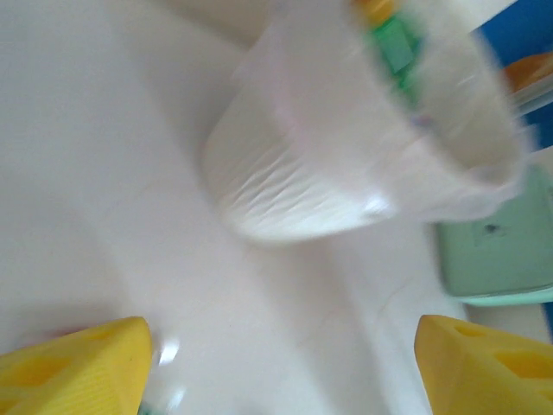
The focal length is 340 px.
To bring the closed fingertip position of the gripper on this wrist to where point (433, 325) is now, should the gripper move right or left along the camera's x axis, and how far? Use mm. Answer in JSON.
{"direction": "right", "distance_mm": 38}

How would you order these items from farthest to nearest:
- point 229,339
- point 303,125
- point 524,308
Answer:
point 524,308
point 229,339
point 303,125

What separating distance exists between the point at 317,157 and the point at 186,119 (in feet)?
0.898

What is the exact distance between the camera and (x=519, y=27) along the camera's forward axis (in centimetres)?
61.0

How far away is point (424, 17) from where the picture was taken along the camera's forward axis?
394 millimetres

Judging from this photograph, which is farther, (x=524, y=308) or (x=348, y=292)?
(x=524, y=308)

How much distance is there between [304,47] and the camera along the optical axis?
0.244 meters

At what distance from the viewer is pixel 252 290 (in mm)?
457

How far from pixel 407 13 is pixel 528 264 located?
49.1 cm

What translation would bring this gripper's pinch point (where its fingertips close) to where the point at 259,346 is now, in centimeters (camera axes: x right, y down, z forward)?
(-2.4, 14.5, 34.5)

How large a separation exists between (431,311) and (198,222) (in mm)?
503

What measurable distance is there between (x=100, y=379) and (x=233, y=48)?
59.6 cm

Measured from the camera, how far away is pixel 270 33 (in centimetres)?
27.8

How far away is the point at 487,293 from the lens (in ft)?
2.112

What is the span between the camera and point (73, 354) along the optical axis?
7.1 centimetres

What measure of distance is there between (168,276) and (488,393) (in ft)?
1.243

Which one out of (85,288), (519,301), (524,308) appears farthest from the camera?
(524,308)

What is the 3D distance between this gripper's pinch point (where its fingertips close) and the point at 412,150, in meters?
0.182

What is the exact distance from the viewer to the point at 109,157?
1.321ft

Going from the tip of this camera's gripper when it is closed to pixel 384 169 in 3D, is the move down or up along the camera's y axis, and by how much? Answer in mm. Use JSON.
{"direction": "up", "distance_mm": 62}

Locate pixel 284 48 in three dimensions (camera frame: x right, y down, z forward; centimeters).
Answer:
(0.6, -12.1, 25.8)

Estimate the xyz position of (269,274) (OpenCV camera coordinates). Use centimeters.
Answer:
(-1.1, 9.5, 48.0)

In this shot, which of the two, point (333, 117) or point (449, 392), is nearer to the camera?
point (449, 392)

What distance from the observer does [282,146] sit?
31.2cm

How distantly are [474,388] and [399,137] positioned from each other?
188 millimetres

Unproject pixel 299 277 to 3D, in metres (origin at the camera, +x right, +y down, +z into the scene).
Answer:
(0.034, 0.105, 0.509)
